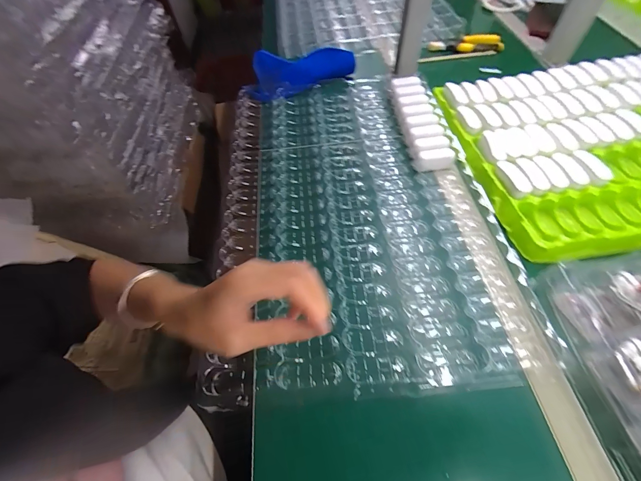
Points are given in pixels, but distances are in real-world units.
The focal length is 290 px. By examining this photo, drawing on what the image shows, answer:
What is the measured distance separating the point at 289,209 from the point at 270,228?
0.05m

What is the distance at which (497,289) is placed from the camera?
361mm

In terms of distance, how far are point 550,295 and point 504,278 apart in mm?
54

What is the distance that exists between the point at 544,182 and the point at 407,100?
27.7 centimetres

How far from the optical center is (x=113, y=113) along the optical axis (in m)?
0.66

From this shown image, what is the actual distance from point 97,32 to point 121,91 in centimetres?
11.5

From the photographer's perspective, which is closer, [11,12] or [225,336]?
[225,336]

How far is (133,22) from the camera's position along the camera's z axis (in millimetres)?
750

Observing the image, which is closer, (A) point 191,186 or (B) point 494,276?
(B) point 494,276

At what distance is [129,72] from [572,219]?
968mm

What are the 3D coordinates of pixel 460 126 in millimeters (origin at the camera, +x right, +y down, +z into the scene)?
(250, -205, 513)

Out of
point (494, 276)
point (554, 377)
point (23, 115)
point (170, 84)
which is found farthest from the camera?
point (170, 84)

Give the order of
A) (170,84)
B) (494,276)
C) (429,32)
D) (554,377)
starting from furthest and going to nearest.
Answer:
(170,84) > (429,32) > (494,276) > (554,377)

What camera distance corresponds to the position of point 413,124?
0.51 meters

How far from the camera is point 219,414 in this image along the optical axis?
0.38 metres

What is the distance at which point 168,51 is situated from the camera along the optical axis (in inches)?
37.09

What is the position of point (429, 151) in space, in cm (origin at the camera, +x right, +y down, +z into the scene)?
(18.3, -14.8, 47.8)

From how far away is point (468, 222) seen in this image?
419 mm

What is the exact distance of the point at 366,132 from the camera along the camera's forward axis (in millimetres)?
539

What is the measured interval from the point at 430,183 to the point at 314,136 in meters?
0.23

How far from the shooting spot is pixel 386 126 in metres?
0.55

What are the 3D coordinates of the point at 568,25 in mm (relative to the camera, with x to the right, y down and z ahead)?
(499, -432, 576)

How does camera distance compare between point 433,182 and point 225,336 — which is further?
point 433,182
